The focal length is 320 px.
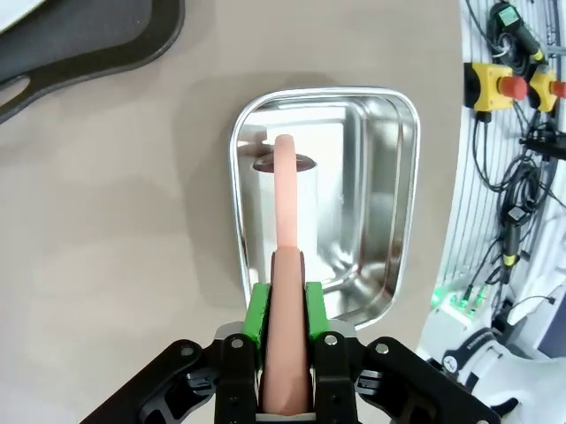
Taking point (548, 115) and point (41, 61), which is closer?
point (41, 61)

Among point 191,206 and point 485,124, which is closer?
point 191,206

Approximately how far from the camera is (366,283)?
275 millimetres

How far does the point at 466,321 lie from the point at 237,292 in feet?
1.729

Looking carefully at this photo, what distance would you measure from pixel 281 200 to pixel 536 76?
67.7 centimetres

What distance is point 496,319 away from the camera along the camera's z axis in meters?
0.822

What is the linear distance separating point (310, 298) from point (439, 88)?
240 mm

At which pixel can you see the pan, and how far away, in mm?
(389, 177), 232 mm

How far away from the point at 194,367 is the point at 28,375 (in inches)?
10.83

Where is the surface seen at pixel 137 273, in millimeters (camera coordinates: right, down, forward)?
(-110, 43, 225)

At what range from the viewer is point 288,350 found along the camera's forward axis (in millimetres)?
110

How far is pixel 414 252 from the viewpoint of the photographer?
0.324 metres

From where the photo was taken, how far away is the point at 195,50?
18.3 cm

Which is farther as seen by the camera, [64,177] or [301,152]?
[301,152]

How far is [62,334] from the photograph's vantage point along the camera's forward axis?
218 mm

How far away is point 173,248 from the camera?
0.229m

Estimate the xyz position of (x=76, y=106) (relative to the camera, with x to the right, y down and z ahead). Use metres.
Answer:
(-0.132, -0.071, 0.168)

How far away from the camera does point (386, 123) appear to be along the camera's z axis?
21.6 centimetres

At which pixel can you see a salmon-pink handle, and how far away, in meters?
(285, 203), 0.163 meters
